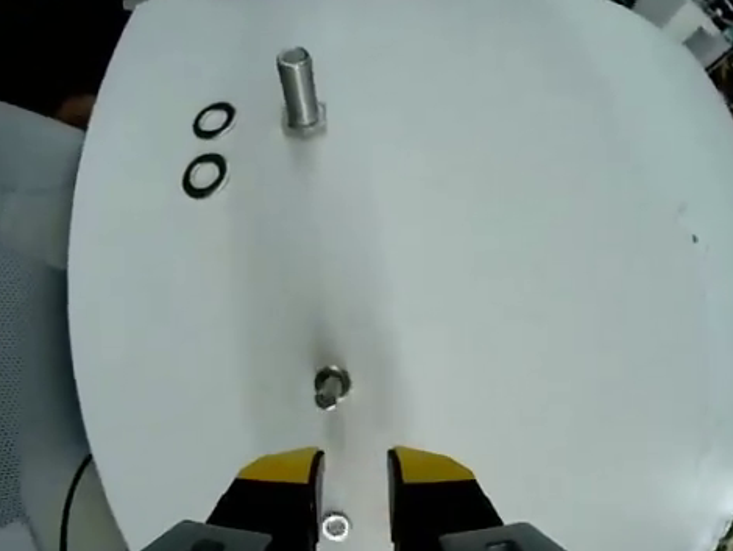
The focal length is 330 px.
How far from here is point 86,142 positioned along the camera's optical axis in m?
0.21

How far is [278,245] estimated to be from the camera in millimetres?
193

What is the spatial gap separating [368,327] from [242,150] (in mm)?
147

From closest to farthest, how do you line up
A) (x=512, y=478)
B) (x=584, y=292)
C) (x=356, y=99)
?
(x=512, y=478) < (x=584, y=292) < (x=356, y=99)

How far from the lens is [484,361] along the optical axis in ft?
0.61

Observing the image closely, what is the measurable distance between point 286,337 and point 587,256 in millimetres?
217

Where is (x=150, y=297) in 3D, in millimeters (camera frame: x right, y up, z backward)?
(-142, -12, -183)

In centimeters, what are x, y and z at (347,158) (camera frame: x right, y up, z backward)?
(-1.2, 7.7, -20.7)

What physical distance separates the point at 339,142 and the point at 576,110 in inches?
9.03

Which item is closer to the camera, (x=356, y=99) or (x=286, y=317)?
(x=286, y=317)

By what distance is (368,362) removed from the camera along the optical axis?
0.596 feet

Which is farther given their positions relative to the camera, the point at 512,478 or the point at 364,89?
the point at 364,89

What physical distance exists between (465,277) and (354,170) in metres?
0.10

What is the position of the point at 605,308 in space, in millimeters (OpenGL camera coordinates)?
(180, -19, -198)

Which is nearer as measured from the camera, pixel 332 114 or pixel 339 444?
pixel 339 444

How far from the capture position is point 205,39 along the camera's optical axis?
23.5 centimetres

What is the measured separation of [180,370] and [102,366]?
72mm

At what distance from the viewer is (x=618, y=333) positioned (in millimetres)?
195

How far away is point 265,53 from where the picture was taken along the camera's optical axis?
0.751ft

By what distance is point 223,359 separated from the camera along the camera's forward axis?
17.8cm

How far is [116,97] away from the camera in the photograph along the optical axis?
0.721 feet

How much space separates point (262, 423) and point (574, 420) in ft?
0.69

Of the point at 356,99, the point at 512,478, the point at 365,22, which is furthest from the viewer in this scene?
the point at 365,22
